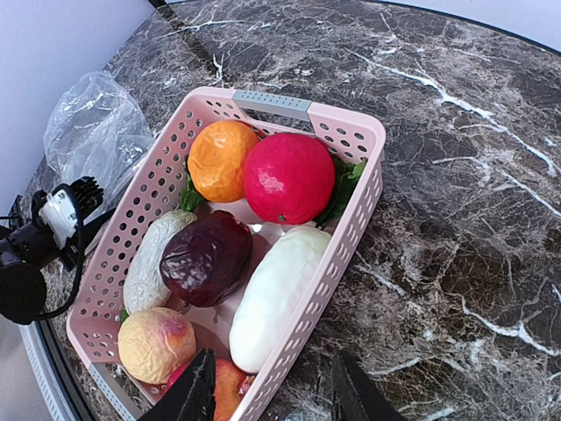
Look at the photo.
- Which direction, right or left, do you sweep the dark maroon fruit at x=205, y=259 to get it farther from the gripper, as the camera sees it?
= left
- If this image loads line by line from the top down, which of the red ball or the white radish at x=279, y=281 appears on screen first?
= the red ball
